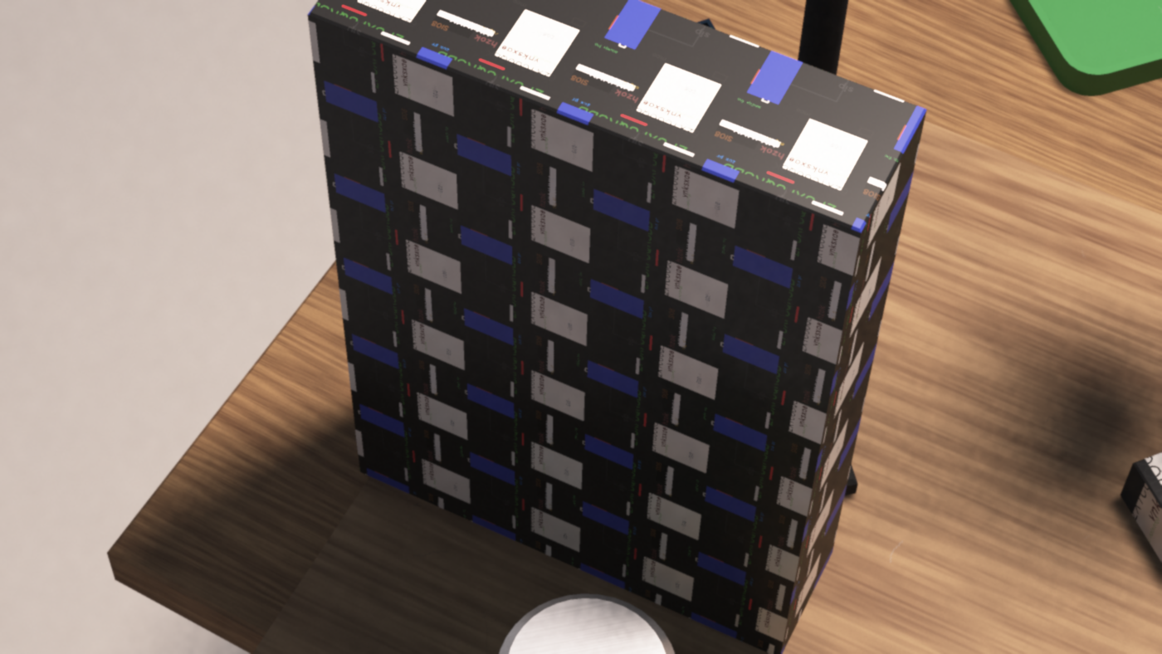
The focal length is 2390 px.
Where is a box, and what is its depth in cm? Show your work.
Location: (612, 285)
Opposite edges: (334, 248), (873, 362)
Size in pixels = √((873 − 334)² + (362 − 248)²) = 551 px
Physical size ≈ 20.6 cm
Depth = focal length × physical size ÷ size in pixels = 2390 × 20.6 ÷ 551 = 89.4 cm
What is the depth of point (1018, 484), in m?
1.046
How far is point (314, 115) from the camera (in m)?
2.159
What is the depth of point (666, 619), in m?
1.006
